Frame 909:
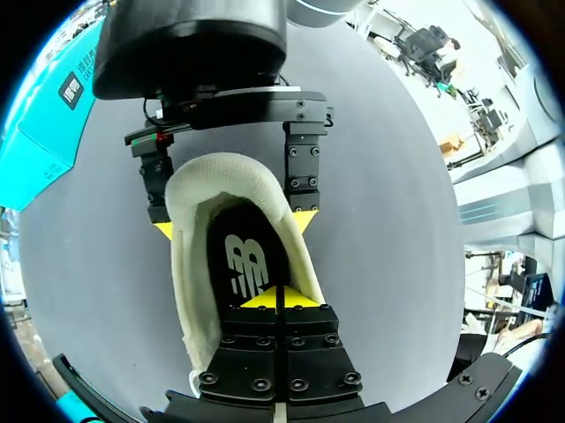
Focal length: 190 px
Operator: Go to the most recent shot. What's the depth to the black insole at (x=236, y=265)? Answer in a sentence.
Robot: As far as I can tell, the black insole at (x=236, y=265) is 12.5 centimetres from the camera.
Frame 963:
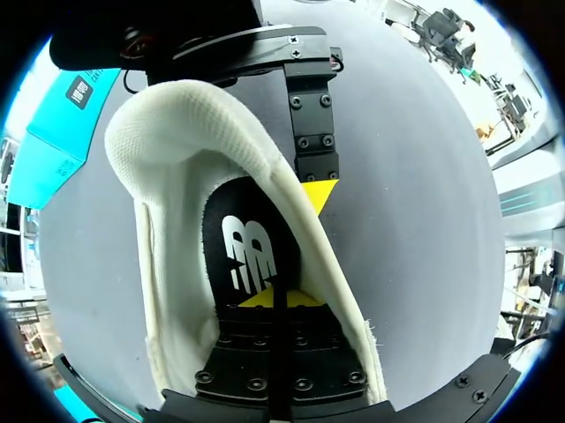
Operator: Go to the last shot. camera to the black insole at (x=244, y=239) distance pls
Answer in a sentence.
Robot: From the lens, the black insole at (x=244, y=239) is about 10.9 centimetres away.
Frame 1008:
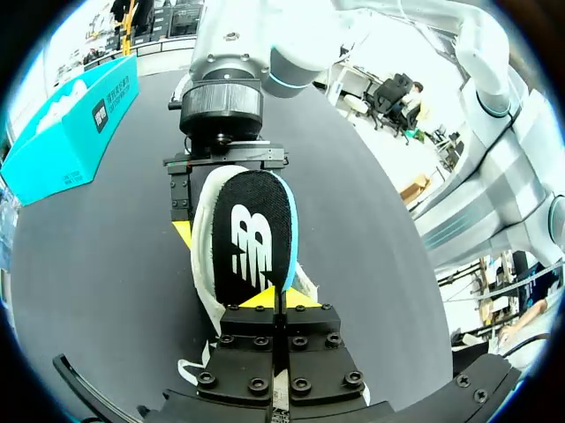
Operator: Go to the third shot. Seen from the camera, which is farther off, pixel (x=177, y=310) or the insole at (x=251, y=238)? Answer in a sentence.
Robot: Of pixel (x=177, y=310) and the insole at (x=251, y=238), the more distant from the viewpoint is pixel (x=177, y=310).
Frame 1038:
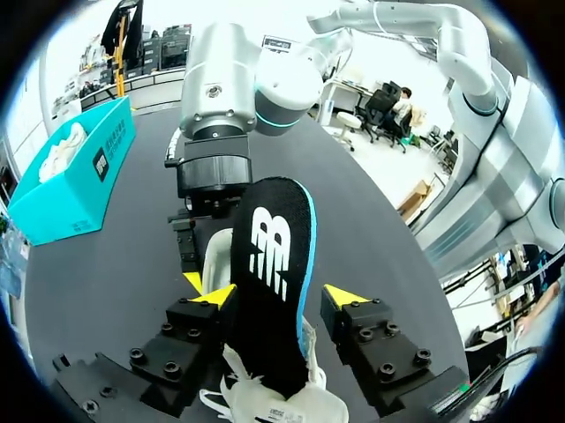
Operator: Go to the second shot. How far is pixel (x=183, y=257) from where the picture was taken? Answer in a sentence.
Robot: Pixel (x=183, y=257) lies at roughly 8.3 centimetres from the camera.
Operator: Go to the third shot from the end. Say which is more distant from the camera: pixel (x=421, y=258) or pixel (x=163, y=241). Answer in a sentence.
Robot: Depth comparison of pixel (x=421, y=258) and pixel (x=163, y=241): the farther is pixel (x=421, y=258).
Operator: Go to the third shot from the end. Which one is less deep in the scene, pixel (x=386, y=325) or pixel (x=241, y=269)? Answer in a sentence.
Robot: Looking at pixel (x=386, y=325) and pixel (x=241, y=269), what sits nearer the lens is pixel (x=241, y=269).
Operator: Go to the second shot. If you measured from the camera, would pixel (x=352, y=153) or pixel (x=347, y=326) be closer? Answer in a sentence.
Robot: Comparing pixel (x=352, y=153) with pixel (x=347, y=326), the nearer to the camera is pixel (x=347, y=326).
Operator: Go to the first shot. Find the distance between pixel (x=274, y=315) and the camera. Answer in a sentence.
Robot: Relative to the camera, pixel (x=274, y=315) sits at a depth of 8.0 centimetres.
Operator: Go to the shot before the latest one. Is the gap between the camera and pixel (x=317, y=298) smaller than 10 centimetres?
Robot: No.
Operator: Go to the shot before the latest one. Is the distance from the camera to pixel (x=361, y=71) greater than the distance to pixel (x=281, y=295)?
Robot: Yes.
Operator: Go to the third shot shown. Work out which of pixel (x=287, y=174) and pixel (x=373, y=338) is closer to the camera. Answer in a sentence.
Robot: Of pixel (x=287, y=174) and pixel (x=373, y=338), nearest the camera position is pixel (x=373, y=338).
